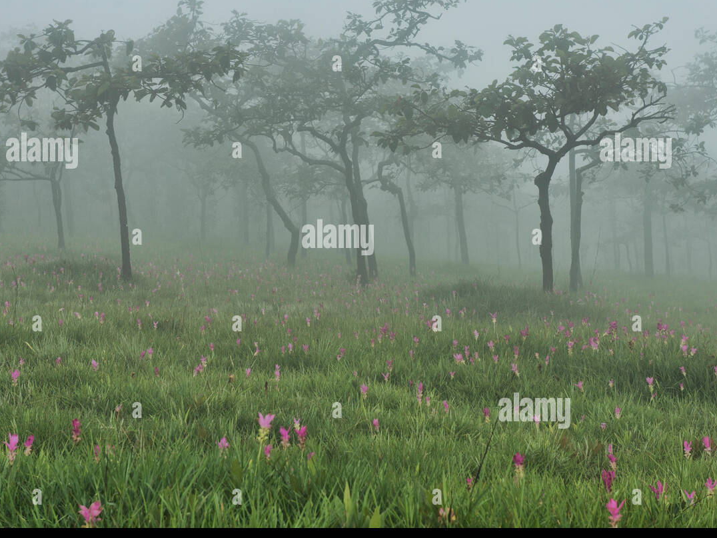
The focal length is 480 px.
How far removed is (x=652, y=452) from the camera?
3.24 meters

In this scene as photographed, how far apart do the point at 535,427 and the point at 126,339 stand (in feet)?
14.7

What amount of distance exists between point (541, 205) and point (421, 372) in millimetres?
9950

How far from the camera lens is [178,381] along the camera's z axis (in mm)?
4123

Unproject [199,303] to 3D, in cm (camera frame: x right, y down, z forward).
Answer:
(-341, 74, 1011)

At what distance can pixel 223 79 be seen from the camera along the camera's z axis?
28.6 meters

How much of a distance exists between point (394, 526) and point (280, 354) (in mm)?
3705

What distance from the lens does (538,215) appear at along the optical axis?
77635 mm

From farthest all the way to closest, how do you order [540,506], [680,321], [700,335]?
[680,321], [700,335], [540,506]

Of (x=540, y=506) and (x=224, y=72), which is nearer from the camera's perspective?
(x=540, y=506)

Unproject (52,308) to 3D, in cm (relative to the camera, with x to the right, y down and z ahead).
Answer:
(-516, 66, 784)

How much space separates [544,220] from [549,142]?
7.22 metres

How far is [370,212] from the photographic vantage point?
7270 centimetres

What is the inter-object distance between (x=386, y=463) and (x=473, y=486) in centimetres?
50

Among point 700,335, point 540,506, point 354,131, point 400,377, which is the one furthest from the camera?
point 354,131

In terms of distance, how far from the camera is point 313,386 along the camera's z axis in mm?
4475

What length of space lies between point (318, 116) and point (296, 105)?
953mm

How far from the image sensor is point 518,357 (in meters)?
5.85

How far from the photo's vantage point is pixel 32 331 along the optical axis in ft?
18.6

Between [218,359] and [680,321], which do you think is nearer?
[218,359]

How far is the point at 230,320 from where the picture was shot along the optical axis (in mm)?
7393

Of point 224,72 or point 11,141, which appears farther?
point 11,141

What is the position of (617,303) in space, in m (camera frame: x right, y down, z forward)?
(7.98, 1.07, 15.16)
